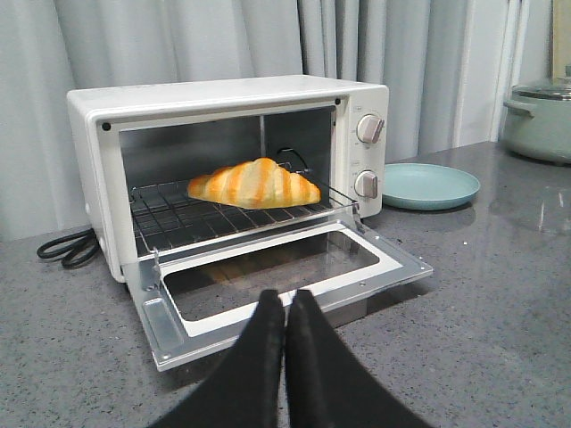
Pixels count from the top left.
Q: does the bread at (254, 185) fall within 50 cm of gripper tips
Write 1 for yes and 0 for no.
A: 1
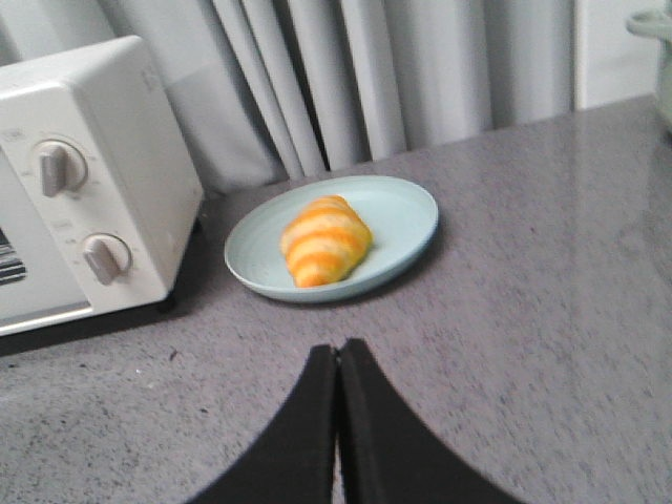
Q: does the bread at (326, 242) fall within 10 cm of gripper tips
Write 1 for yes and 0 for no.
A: 0
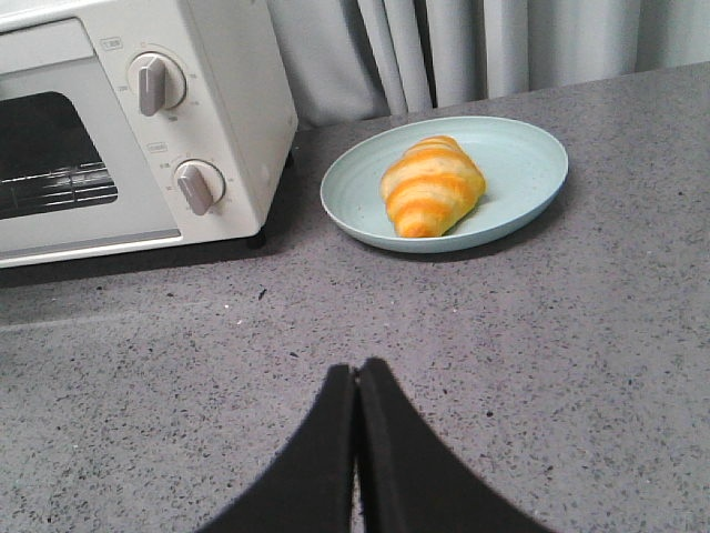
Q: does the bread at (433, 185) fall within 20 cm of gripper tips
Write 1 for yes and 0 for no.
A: 0
